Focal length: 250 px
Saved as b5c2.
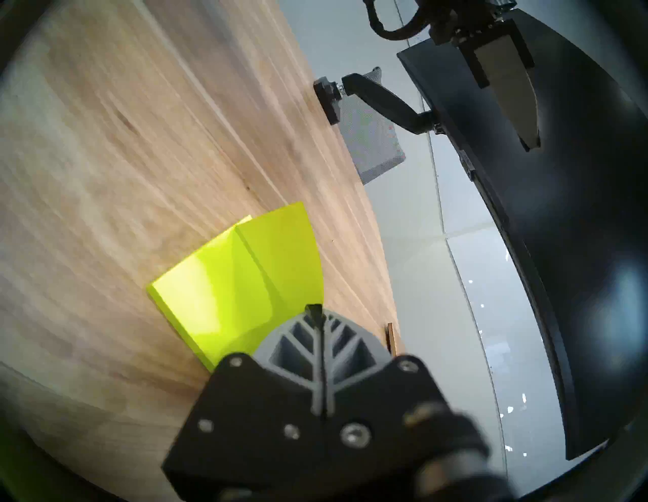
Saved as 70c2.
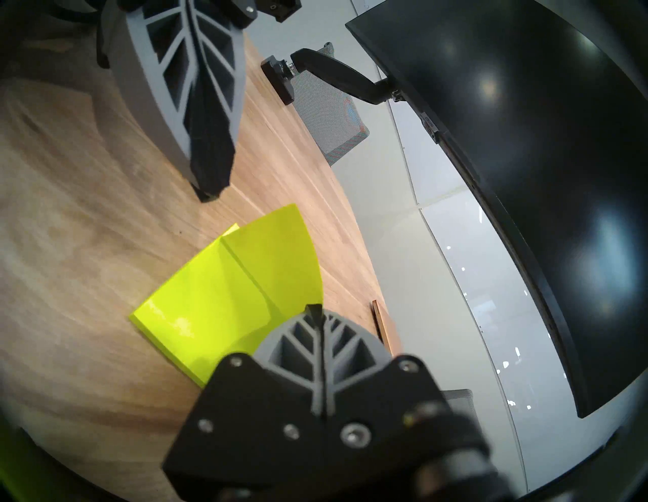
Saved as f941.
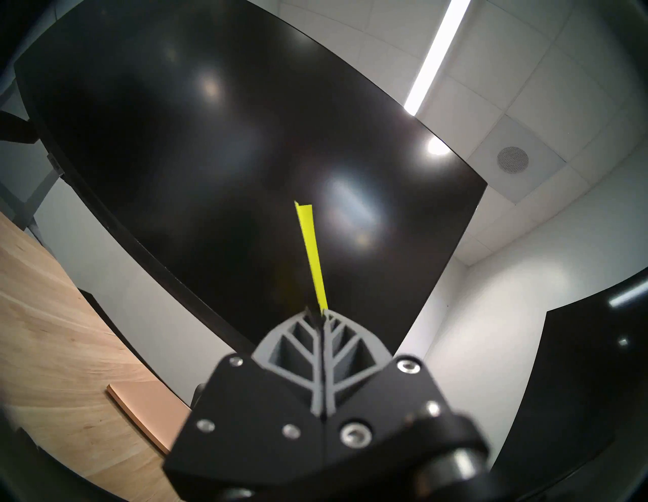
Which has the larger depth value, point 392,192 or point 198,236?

Point 392,192.

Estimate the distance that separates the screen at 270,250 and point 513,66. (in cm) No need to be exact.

204 cm.

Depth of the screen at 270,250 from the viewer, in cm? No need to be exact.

24 cm.

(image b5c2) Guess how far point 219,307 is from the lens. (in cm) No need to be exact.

11 cm.

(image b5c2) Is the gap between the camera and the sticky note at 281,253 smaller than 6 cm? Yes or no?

No.

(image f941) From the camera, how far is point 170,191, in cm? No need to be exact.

23 cm.

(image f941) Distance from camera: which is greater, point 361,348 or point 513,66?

Point 513,66.

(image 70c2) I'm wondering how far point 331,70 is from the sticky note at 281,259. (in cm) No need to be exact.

54 cm.

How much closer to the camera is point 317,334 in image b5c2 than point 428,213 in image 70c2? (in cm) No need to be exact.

281 cm.

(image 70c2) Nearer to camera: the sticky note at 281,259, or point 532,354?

The sticky note at 281,259.

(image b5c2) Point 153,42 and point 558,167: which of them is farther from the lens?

Point 558,167.

